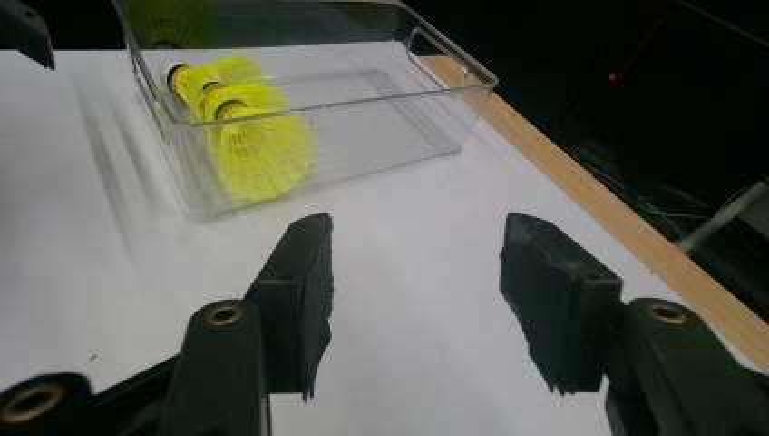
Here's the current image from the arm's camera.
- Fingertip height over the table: 13.2 cm
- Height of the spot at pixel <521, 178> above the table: 0.0 cm
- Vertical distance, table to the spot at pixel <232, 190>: 2.0 cm
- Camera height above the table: 21.5 cm
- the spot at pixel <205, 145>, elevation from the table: 6.2 cm
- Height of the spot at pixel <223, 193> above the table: 1.9 cm
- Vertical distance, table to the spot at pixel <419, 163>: 0.0 cm
